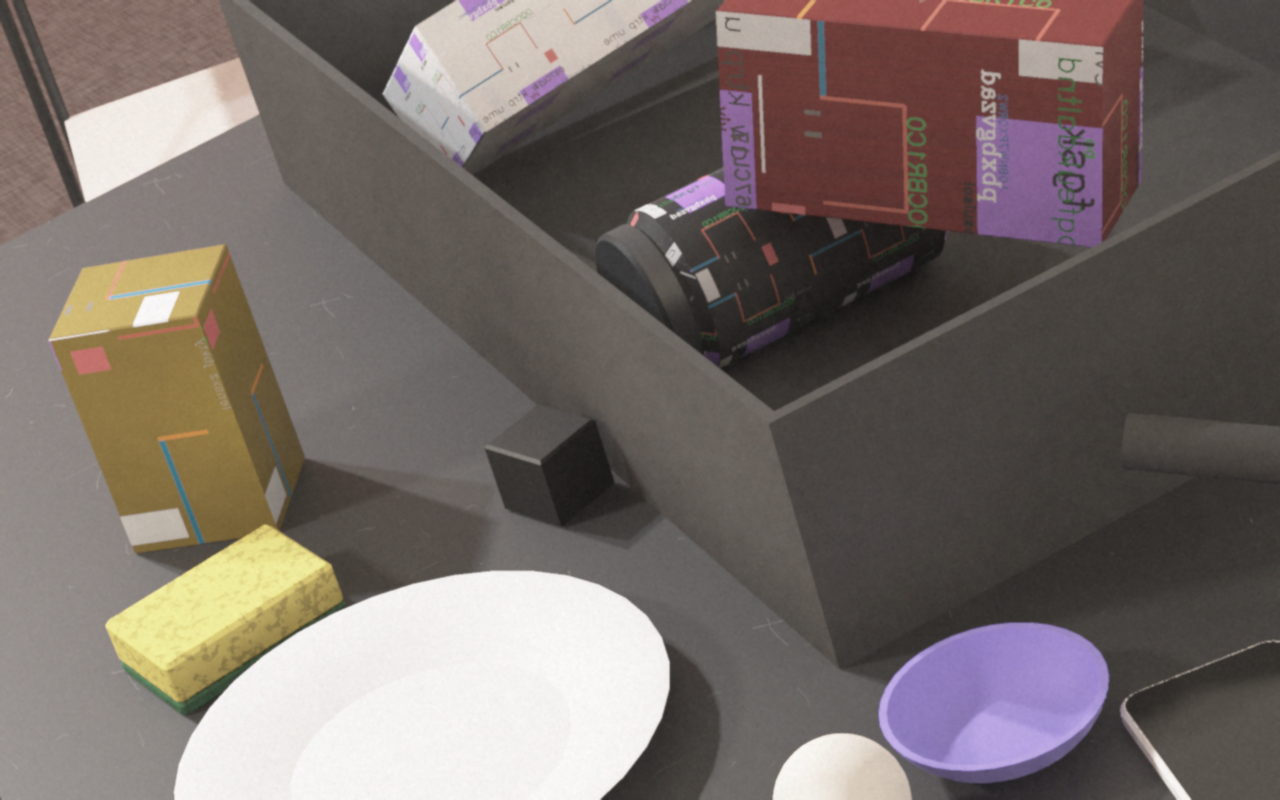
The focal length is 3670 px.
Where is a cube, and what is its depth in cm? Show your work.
Pixel: (549, 465)
Edges: (503, 502), (596, 427)
Span in pixels = sqrt((596 - 503)^2 + (502 - 427)^2) = 119 px
True span ≈ 5.5 cm
Depth = focal length * true span / span in pixels = 3670 * 5.5 / 119 = 169.6 cm
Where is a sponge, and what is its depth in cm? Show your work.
Pixel: (223, 617)
Edges: (133, 676), (323, 560)
Span in pixels = sqrt((323 - 133)^2 + (676 - 560)^2) = 223 px
True span ≈ 9.6 cm
Depth = focal length * true span / span in pixels = 3670 * 9.6 / 223 = 158.0 cm
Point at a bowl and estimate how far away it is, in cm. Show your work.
Pixel: (995, 701)
Edges: (881, 728), (1108, 678)
Span in pixels = sqrt((1108 - 881)^2 + (728 - 678)^2) = 232 px
True span ≈ 8.7 cm
Depth = focal length * true span / span in pixels = 3670 * 8.7 / 232 = 137.6 cm
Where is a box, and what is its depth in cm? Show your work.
Pixel: (935, 112)
Edges: (721, 123), (1141, 123)
Span in pixels = 1141 - 721 = 420 px
True span ≈ 18.1 cm
Depth = focal length * true span / span in pixels = 3670 * 18.1 / 420 = 158.2 cm
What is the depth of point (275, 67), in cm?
184.9
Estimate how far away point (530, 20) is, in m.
1.75
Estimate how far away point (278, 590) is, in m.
1.57
